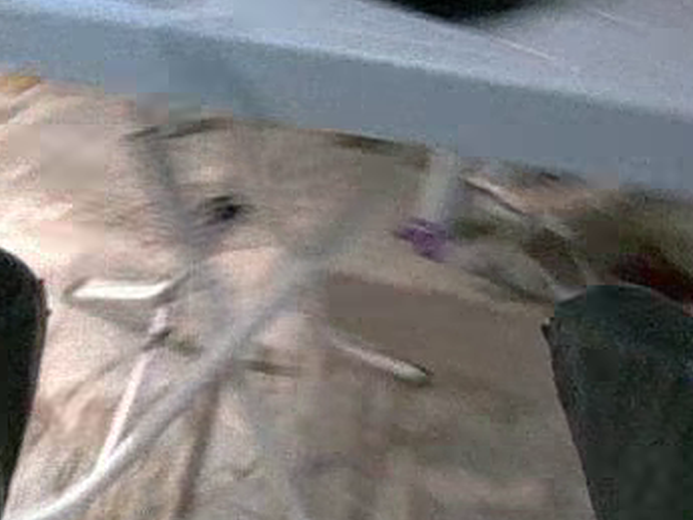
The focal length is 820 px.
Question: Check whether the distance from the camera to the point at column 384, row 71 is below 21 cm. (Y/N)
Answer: N

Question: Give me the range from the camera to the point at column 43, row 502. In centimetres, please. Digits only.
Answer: 96.1

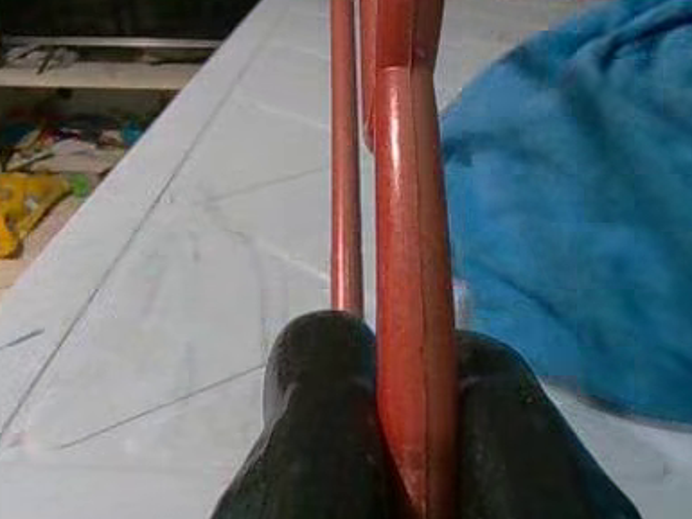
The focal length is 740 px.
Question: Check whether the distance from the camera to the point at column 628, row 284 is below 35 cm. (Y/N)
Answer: Y

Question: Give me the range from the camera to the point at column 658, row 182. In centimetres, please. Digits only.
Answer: 17.6

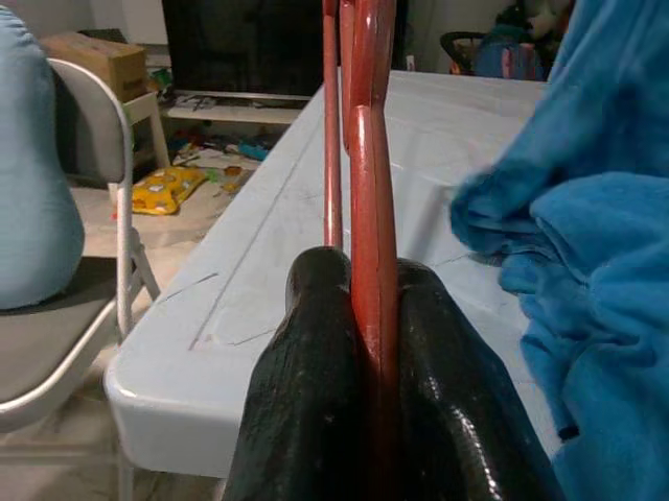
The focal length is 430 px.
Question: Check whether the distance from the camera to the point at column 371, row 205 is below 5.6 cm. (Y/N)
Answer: N

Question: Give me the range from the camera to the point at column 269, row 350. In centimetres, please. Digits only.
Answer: 6.8

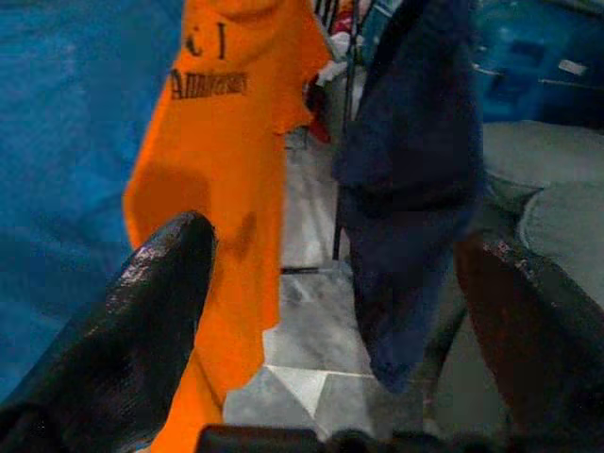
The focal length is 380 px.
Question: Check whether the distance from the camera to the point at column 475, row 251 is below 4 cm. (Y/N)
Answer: N

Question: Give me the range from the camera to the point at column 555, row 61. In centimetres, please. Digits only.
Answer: 61.6

